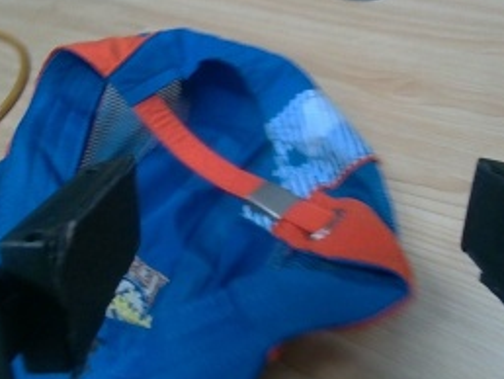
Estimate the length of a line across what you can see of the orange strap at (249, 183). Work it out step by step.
Actual size ≈ 13.3 cm
Edges: (150, 132), (407, 266)
Apparent size = √((407 − 150)² + (266 − 132)²) = 290 px
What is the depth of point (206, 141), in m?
0.229
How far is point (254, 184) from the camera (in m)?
0.198
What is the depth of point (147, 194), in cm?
21.1
